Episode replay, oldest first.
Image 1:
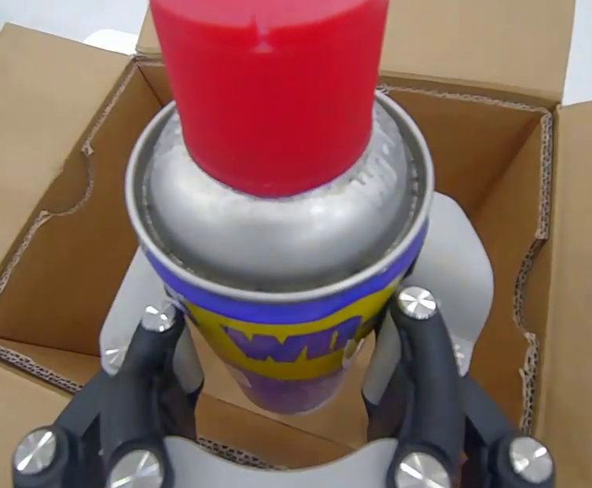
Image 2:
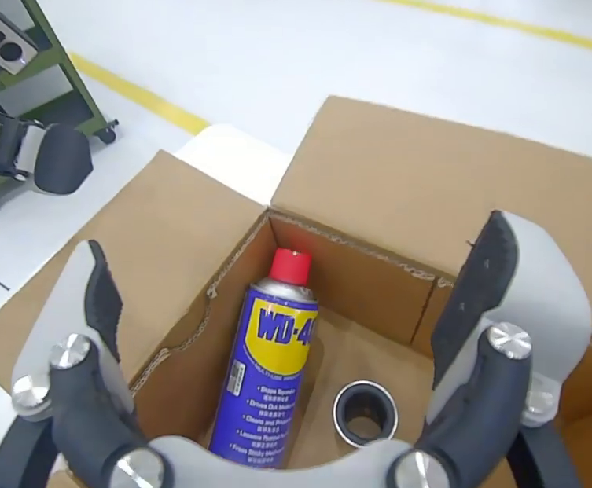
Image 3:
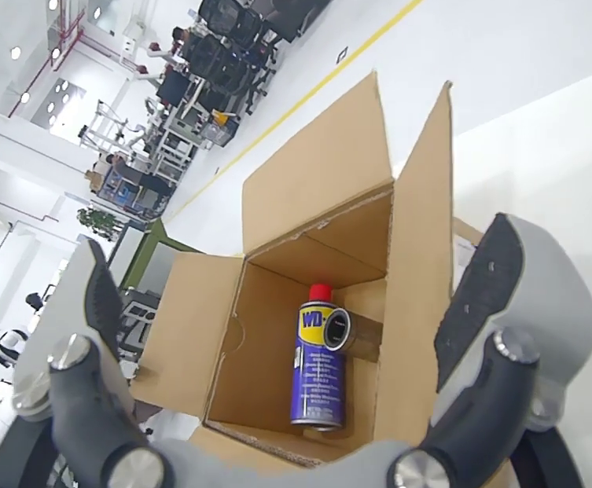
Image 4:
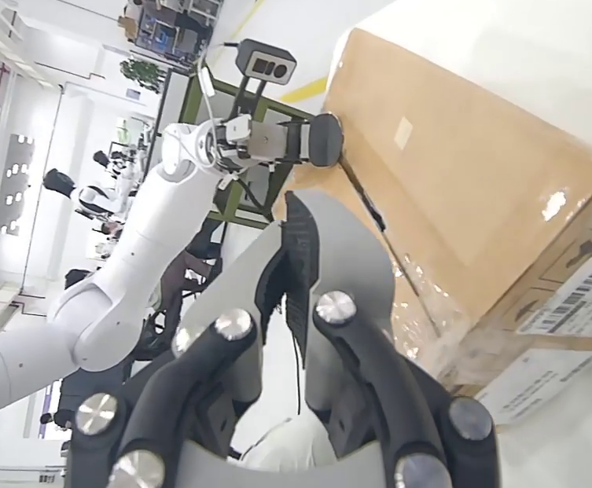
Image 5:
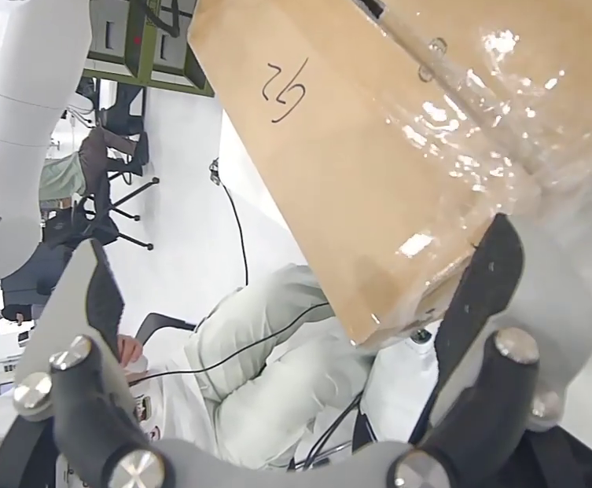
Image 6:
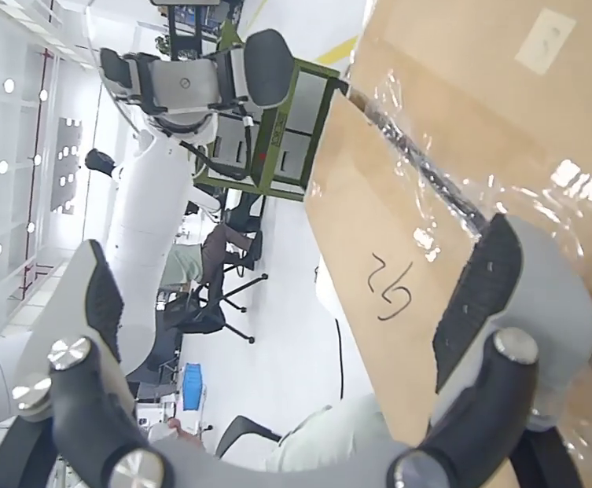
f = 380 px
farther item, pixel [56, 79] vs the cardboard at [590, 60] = pixel [56, 79]
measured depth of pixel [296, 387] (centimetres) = 213.6
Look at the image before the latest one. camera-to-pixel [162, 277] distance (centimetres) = 266.9
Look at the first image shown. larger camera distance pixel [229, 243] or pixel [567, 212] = pixel [567, 212]
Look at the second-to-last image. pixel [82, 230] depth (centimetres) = 260.8
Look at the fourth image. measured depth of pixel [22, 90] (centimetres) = 590.1
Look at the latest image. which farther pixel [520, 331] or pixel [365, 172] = pixel [365, 172]
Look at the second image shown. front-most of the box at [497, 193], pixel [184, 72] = box at [497, 193]
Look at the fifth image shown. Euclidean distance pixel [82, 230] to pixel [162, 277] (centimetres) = 64.7
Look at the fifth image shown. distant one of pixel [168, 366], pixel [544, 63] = pixel [168, 366]
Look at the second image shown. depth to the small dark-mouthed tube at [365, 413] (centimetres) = 33.1
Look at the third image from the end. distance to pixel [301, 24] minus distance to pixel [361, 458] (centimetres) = 241.6
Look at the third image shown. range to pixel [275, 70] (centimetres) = 413.6
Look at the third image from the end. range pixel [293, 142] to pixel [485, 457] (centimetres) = 39.9
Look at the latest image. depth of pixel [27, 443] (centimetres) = 7.1
